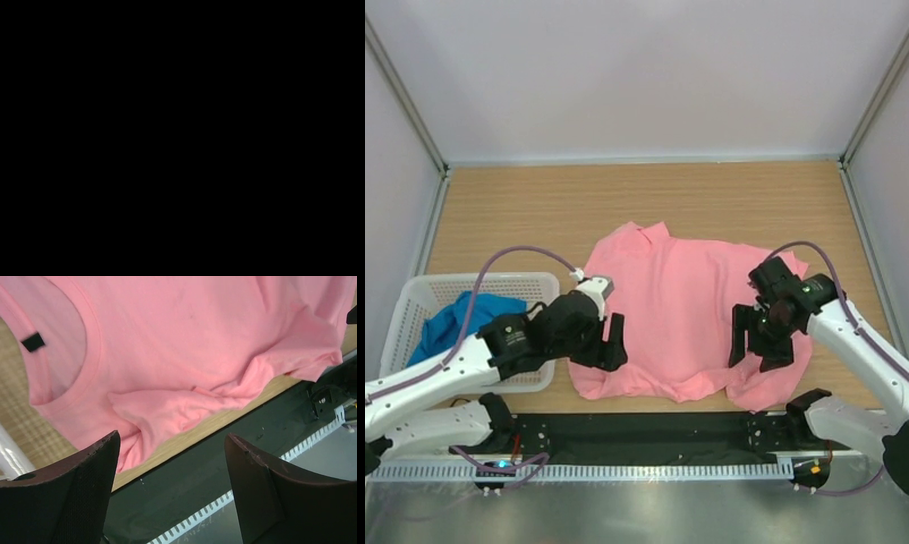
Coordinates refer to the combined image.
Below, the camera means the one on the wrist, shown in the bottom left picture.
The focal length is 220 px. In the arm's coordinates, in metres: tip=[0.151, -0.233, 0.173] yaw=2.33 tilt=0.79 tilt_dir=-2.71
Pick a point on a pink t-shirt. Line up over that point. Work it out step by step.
Pink t-shirt: at (184, 343)
Spot straight below the gripper: (144, 413)
Offset right in the picture ≈ 0.063 m
Offset up in the picture ≈ 0.090 m
Picture right, in the arm's axes = (cos(yaw), sin(yaw)) = (cos(2.33), sin(2.33)) = (-0.688, 0.725)
Picture up, in the arm's axes = (-sin(yaw), cos(yaw)) = (-0.725, -0.688)
Move = offset right × picture right + offset up × picture up = 0.063 × (-0.688, 0.725) + 0.090 × (-0.725, -0.688) = (-0.109, -0.016) m
Target = tip + move = (0.151, -0.233) + (-0.109, -0.016) = (0.042, -0.249) m
Distance to move = √((-0.109)² + (-0.016)²) = 0.110 m
Lined up to begin with (within 0.02 m)? 0.110 ≥ 0.02, so no
